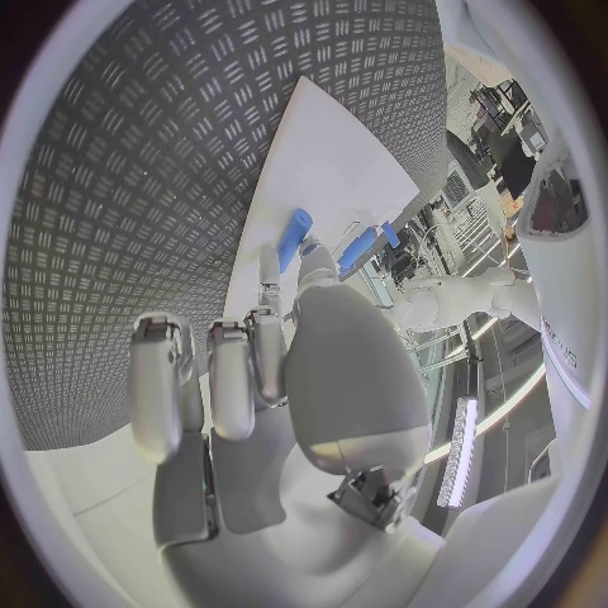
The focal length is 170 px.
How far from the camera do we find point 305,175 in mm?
91

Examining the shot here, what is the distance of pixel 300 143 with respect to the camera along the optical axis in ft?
0.229

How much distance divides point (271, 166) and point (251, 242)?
49 millimetres

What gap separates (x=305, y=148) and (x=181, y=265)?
0.086 metres

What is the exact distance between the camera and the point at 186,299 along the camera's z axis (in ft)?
0.371

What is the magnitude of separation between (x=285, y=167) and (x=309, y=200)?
0.132 feet

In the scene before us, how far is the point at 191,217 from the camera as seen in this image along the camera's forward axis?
6.7 centimetres

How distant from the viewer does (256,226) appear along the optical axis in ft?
0.337

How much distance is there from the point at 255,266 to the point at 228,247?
0.137 feet

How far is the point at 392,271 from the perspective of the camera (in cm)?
169.3

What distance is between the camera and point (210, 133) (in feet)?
0.144

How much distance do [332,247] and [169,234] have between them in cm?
17.2

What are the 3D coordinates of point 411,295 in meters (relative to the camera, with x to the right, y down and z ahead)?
(0.285, -0.016, 0.375)

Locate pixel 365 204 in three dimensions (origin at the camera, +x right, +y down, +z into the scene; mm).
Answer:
(79, -93, 178)

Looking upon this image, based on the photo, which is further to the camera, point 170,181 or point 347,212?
point 347,212

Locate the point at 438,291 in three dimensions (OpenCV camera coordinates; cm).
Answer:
(37.3, -2.5, 36.1)

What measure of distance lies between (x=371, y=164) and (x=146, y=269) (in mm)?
167

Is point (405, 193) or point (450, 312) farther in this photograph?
point (450, 312)

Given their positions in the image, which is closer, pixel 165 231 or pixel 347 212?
pixel 165 231

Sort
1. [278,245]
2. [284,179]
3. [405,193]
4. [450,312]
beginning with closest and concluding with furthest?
[284,179] → [278,245] → [405,193] → [450,312]

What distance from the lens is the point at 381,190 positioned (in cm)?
17.1

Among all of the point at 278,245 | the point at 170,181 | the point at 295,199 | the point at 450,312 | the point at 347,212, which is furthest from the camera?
the point at 450,312

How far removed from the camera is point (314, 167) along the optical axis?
0.089 m
